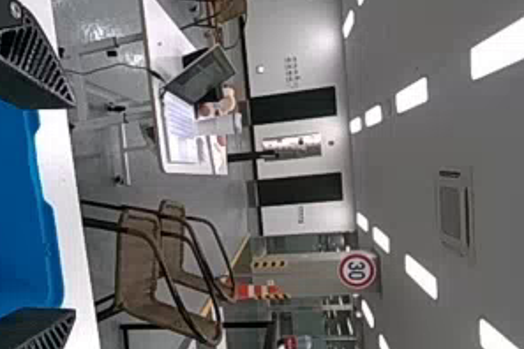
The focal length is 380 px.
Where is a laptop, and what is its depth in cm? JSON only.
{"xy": [210, 71], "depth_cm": 137.2}
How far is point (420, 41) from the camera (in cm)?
462.2
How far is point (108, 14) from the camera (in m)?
2.552
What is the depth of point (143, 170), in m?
2.964
